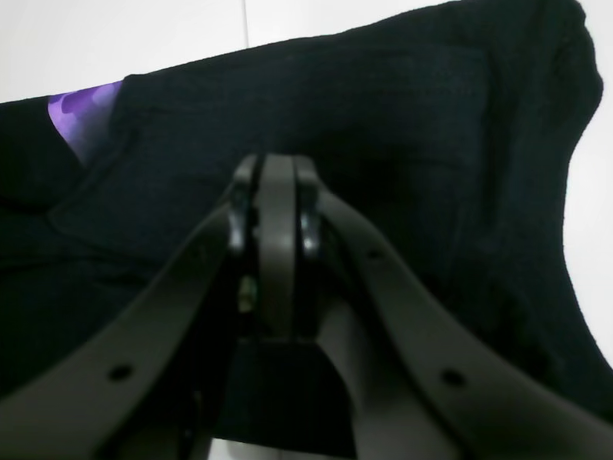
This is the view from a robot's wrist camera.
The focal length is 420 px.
Can you tell me whether pixel (259, 413) or pixel (534, 295) is closer to the camera?
=> Pixel (534, 295).
From pixel (468, 200), how far is pixel (102, 178)?
=> 172mm.
Camera distance of pixel (519, 55)?
=> 179mm.
depth check: pixel (102, 178) beyond pixel (468, 200)? Answer yes or no.
=> Yes.
